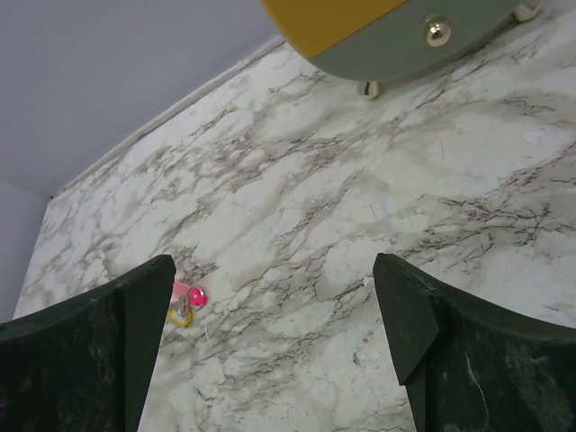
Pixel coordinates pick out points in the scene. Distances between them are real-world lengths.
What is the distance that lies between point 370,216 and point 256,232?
0.452ft

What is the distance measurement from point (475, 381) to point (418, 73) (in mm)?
363

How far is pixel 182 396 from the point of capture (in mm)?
378

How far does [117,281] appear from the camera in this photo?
110 millimetres

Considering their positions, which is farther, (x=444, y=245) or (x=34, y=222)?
(x=34, y=222)

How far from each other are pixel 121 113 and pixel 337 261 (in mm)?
559

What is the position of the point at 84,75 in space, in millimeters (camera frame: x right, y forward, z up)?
(-353, 602, 245)

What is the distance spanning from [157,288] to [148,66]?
1.905ft

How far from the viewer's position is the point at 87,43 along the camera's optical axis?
1.816ft

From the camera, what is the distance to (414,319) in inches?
4.17

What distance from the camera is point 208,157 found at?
1.726ft

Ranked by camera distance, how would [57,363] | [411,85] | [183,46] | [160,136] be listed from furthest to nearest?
[160,136]
[183,46]
[411,85]
[57,363]

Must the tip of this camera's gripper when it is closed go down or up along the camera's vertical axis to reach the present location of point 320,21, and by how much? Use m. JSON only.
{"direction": "up", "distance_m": 0.183}

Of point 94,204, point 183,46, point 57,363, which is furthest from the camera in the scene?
point 94,204

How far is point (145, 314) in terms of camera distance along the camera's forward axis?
0.118m

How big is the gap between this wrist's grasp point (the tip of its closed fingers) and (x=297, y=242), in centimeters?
22.4

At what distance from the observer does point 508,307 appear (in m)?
0.247

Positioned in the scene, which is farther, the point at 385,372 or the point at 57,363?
the point at 385,372

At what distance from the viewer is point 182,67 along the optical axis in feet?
1.988

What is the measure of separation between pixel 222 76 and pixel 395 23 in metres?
0.369

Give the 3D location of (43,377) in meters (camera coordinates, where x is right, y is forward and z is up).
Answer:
(-0.048, 0.068, -0.031)

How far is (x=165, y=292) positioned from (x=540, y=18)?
0.390 m

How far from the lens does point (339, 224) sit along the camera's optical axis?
35.2cm

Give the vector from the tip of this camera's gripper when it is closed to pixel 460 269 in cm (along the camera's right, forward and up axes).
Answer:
(13.9, 12.5, -2.2)

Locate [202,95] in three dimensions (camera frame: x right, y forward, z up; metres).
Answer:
(-0.151, 0.613, 0.212)

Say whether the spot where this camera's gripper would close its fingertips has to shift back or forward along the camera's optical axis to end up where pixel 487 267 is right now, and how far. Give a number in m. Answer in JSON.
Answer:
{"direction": "forward", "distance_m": 0.114}
